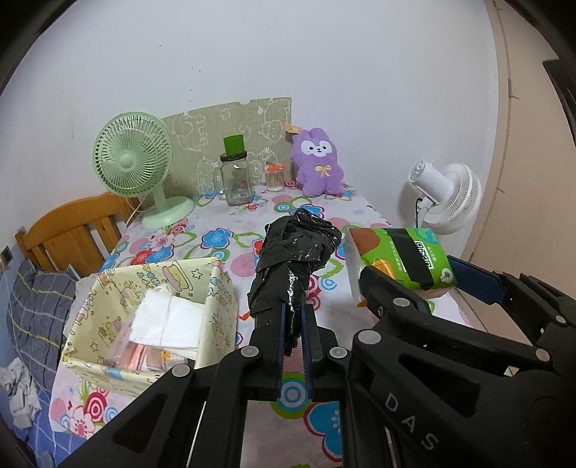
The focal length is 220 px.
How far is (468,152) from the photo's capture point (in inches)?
29.05

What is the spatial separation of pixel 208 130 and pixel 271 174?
9.71 inches

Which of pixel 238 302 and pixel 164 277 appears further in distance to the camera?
pixel 238 302

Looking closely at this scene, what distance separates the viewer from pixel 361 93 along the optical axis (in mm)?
569

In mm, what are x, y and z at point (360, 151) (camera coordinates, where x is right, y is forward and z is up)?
(249, 698, 356)

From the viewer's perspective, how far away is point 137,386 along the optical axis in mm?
144

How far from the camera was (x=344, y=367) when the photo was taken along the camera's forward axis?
0.067 metres

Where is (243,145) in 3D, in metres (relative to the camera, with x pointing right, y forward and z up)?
(-0.121, 0.516, 0.272)

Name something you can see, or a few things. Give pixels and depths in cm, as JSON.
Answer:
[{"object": "plush rabbit", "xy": [319, 162], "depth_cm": 57.8}, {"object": "jar", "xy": [236, 178], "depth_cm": 54.5}, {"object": "storage box", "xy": [221, 321], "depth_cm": 21.5}, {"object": "desk fan", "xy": [133, 162], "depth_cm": 37.5}, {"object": "rolled bag", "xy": [292, 259], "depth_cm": 12.8}, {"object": "board", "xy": [229, 130], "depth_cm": 59.1}]

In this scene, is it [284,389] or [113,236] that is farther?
[113,236]

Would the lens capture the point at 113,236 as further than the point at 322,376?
Yes

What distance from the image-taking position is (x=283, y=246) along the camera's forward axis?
5.35 inches

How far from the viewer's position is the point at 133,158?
1.212ft

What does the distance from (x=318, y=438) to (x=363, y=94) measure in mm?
849

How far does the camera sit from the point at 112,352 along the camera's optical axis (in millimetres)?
197

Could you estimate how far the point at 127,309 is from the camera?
0.276 meters

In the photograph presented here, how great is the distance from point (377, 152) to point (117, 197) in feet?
3.072

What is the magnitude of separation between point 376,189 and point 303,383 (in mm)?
773
